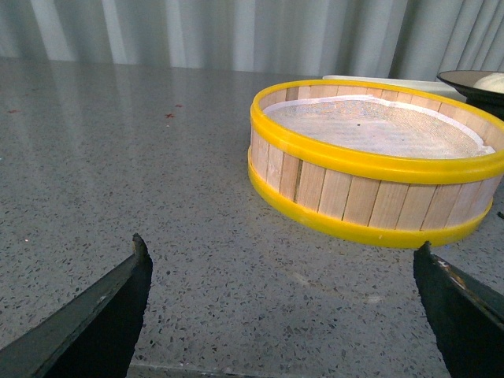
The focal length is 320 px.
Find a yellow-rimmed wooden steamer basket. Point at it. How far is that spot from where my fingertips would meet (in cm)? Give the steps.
Where the fingertips would meet: at (279, 259), depth ≈ 10.2 cm
Yellow-rimmed wooden steamer basket: at (372, 198), depth ≈ 20.7 cm
Ahead = object depth − fingertip depth = 20.7 − 10.2 = 10.5 cm
Right of the fingertips ≈ 7.1 cm
Down from the fingertips ≈ -1.8 cm
Straight-line distance = √(ahead² + right² + down²) = √(10.5² + 7.1² + (-1.8)²) = 12.8 cm
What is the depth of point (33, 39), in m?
0.74
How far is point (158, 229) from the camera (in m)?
0.23
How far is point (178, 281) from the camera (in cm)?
18.6
